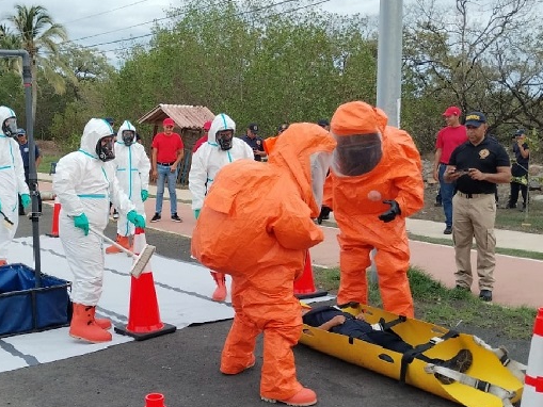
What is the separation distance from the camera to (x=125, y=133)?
9527 mm

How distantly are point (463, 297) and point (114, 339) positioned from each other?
3.52 m

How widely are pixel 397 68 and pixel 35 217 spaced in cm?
397

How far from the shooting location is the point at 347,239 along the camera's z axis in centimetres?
575

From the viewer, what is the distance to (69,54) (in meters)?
50.9

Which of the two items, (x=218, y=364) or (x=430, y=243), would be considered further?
(x=430, y=243)

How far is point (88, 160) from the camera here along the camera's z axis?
5.64 m

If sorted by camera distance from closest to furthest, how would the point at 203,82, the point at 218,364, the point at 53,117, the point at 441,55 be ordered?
the point at 218,364 → the point at 441,55 → the point at 203,82 → the point at 53,117

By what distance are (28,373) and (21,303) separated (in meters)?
1.01

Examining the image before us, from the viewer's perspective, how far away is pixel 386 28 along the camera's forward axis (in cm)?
701

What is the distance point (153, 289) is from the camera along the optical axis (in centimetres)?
572

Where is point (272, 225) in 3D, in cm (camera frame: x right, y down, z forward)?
(1, 13, 408)

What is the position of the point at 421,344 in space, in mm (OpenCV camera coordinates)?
(1105, 1038, 4867)

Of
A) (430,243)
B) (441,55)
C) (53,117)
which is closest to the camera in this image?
(430,243)

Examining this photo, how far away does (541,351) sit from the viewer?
3375mm

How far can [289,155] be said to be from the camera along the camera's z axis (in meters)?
4.30

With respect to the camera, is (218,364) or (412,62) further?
(412,62)

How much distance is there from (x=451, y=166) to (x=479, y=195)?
1.38 feet

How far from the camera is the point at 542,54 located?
1700 centimetres

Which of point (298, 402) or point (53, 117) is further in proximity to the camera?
point (53, 117)

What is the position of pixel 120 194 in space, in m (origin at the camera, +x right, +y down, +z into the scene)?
(-1.36, -0.08, 5.95)

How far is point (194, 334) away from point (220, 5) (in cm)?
2048

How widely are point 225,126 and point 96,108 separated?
3334 cm
